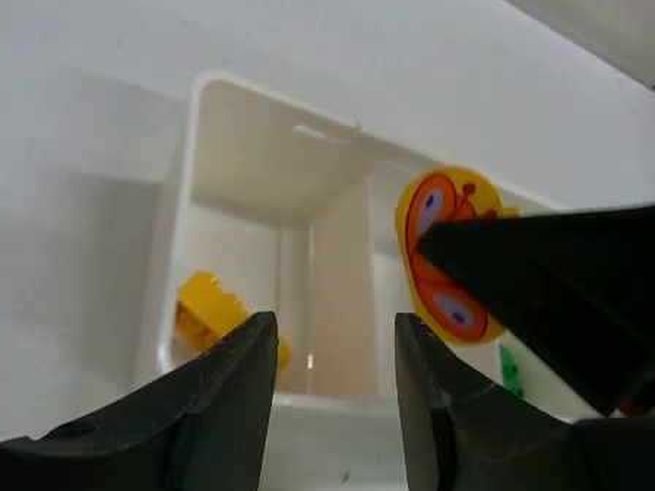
Operator: Which has the larger distance to the camera, the point at (648, 103) or the tray at (239, 123)?
Robot: the point at (648, 103)
Operator: The held brick at (455, 307) closer than the yellow brick at (205, 314)?
Robot: yes
Operator: How far from the point at (209, 490) is the tray at (239, 123)?
Robot: 9 inches
